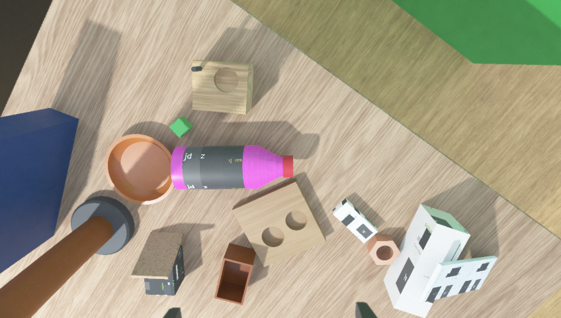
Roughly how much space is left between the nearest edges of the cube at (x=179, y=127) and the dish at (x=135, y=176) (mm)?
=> 23 millimeters
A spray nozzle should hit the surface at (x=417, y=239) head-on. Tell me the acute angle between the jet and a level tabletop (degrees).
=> 0°
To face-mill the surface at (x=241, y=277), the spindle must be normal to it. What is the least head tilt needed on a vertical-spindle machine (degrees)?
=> 0°
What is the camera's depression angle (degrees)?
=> 74°
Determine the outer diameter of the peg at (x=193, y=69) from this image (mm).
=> 6 millimeters
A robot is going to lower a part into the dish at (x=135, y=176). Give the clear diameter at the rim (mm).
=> 94 millimeters
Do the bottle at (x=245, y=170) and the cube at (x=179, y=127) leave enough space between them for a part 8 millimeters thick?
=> yes
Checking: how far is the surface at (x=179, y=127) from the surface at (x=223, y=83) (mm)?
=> 93 millimeters
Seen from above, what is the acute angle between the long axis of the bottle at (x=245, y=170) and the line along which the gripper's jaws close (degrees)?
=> 1°
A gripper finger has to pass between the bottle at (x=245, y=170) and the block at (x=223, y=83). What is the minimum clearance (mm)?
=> 44 millimeters
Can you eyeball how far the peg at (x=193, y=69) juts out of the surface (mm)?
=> 26 millimeters
